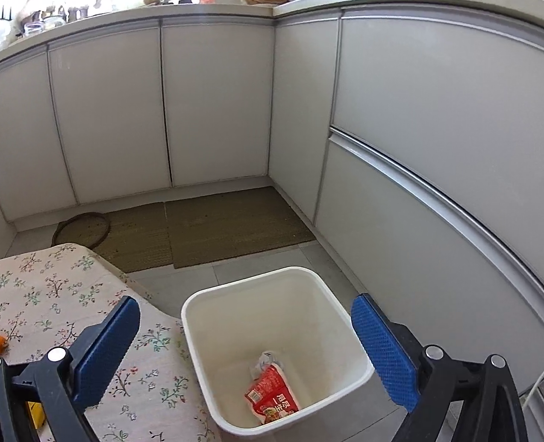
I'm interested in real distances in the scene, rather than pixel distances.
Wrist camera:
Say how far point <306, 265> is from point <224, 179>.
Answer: Approximately 49.5 cm.
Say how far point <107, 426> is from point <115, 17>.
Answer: Approximately 99.5 cm.
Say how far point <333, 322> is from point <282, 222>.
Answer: Approximately 62.6 cm.
